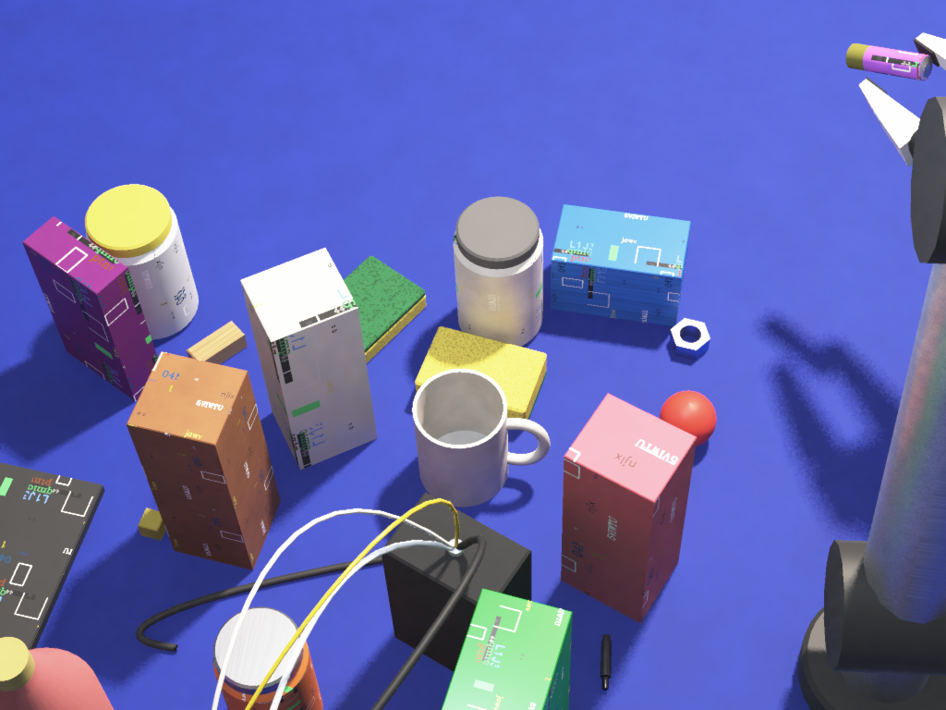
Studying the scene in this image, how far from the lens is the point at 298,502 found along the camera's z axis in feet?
4.77

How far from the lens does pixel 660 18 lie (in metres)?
1.78

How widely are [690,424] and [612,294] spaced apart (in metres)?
0.16

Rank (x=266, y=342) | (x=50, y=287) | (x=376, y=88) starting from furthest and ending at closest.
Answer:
(x=376, y=88)
(x=50, y=287)
(x=266, y=342)

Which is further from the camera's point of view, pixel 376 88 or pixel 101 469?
pixel 376 88

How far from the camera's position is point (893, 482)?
1.12 meters

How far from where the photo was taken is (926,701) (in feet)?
4.24

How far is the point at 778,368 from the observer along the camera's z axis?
1.52 m

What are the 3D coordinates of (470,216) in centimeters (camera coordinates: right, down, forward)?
(-0.2, -12.2, 145.5)

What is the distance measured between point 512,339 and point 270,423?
0.23 meters

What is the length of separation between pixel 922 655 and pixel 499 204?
1.749 feet

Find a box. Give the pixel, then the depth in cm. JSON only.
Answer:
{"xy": [206, 459], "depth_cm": 127.1}

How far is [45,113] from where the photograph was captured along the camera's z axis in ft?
5.68

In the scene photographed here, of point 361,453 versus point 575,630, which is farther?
point 361,453

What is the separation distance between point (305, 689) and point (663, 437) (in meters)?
0.33

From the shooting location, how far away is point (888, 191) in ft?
5.36

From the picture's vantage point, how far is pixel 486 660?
1132 millimetres

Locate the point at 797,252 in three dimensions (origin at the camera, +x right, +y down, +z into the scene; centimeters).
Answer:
(31.4, -9.9, 159.5)
